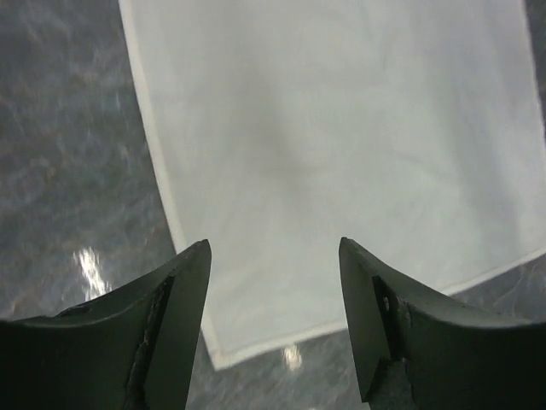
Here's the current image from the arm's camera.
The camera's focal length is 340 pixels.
The point at <230, 96> has a depth from the camera of 30.3 cm.
Seen from the camera, the point at <62, 25> lies further off than the point at <430, 305> by about 17.9 cm.
Of the point at <369, 220> and the point at <437, 306>, the one sitting further away is the point at <369, 220>.
The point at <167, 157> has a depth from the camera of 28.5 cm.
Seen from the camera, the point at <435, 260> lies at a depth of 38.3 cm.
The real-world distance between the point at <167, 157> and the point at <369, 220> is approximately 21.0 cm.
